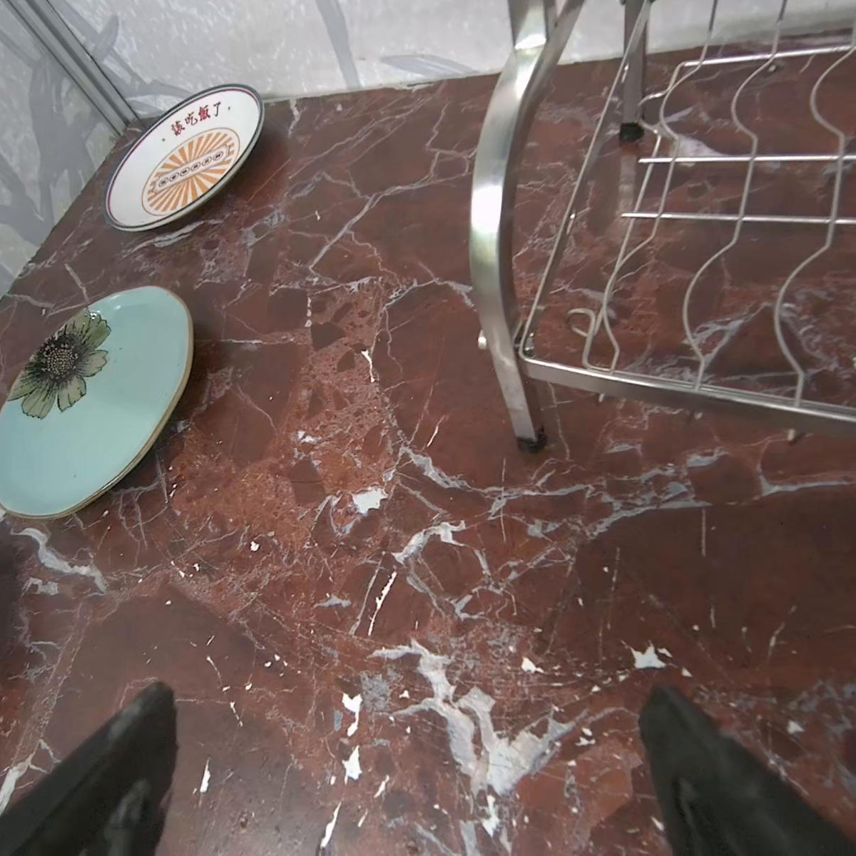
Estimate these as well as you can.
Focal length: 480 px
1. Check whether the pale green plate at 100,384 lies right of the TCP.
No
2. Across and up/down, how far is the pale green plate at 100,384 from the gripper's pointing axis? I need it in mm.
You'd move 261 mm to the left and 61 mm down.
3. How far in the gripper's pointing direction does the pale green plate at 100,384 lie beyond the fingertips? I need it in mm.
Around 315 mm to go.
